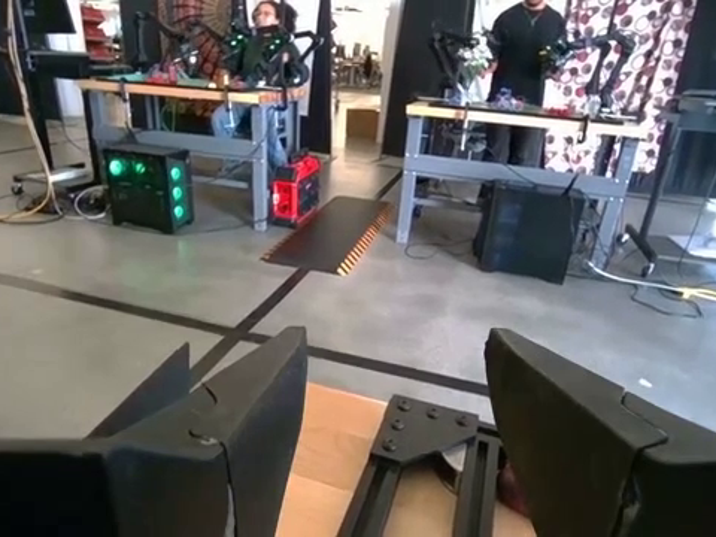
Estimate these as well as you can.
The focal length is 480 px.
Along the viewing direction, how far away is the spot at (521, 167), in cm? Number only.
268.0
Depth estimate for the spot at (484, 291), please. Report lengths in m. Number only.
2.494
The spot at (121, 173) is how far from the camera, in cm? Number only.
287.5
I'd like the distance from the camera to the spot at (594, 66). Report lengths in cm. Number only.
286.3
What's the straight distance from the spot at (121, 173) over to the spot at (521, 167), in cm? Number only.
233.2
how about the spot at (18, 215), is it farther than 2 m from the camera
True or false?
True
